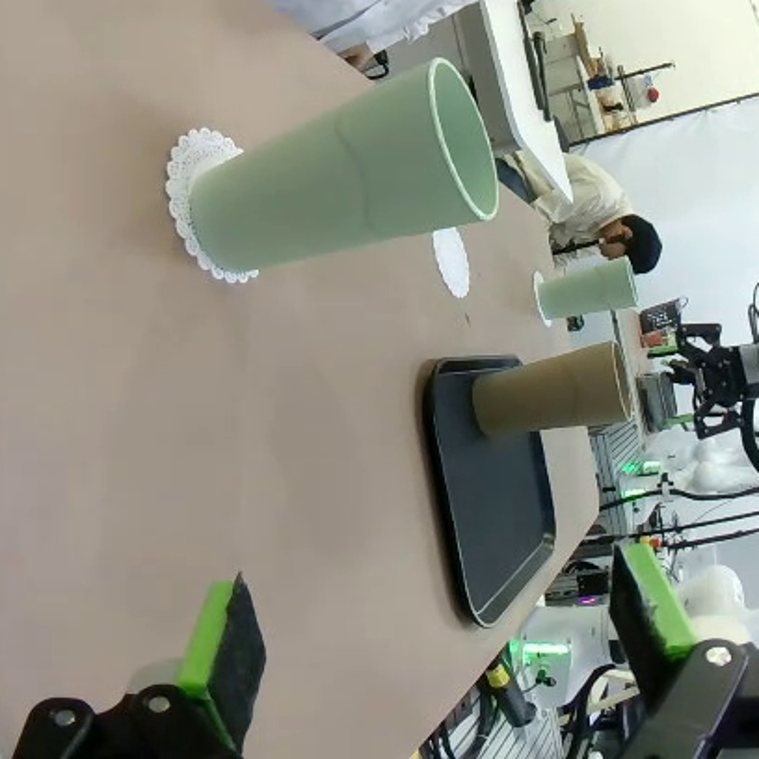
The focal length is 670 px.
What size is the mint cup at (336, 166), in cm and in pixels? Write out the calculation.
Physical span ≈ 17.2 cm
Edges: (191, 199), (487, 134)
Span in the image = sqrt((487 - 191)^2 + (199 - 134)^2) = 303 px
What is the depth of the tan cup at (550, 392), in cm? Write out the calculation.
Physical span ≈ 6.9 cm
Edges: (544, 361), (557, 426)
Span in the image = sqrt((557 - 544)^2 + (426 - 361)^2) = 66 px
Distance from the camera = focal length * physical span / span in the image = 670 * 6.9 / 66 = 70.0 cm
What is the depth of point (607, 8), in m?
4.750
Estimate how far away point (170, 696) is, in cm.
8.5
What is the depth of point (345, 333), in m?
0.503
